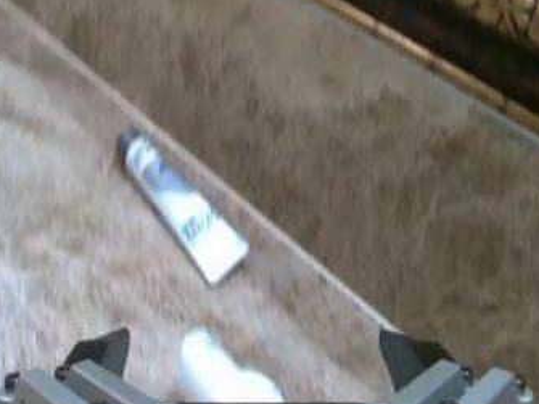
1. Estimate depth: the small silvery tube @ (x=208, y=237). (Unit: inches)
The small silvery tube @ (x=208, y=237) sits about 13.3 inches away.
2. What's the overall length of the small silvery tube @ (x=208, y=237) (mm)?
around 109 millimetres
